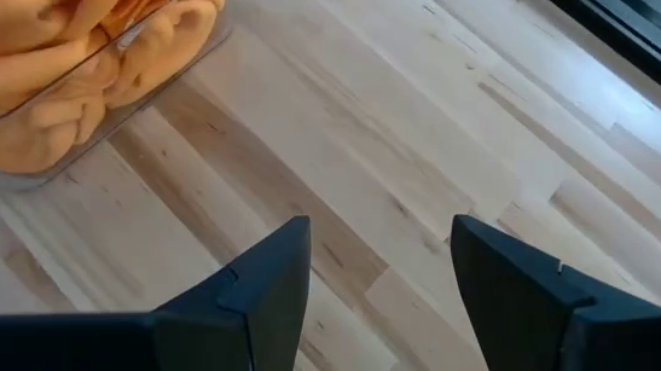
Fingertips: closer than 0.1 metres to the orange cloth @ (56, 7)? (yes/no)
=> No
